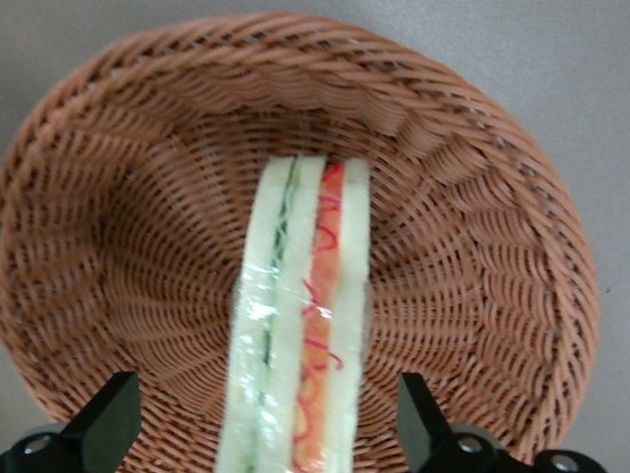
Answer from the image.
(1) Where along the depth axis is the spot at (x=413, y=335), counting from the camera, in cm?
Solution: Estimated at 24.9 centimetres.
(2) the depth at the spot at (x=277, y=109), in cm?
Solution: It's about 20.6 centimetres away.
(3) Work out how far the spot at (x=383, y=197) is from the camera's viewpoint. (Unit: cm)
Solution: Maybe 22.3 centimetres.
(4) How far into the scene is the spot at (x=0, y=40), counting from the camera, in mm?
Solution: About 223 millimetres from the camera.
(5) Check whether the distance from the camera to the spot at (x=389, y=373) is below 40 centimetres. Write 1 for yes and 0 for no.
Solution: 1
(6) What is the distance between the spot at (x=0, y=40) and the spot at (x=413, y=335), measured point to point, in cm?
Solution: I'd say 27.0 centimetres.
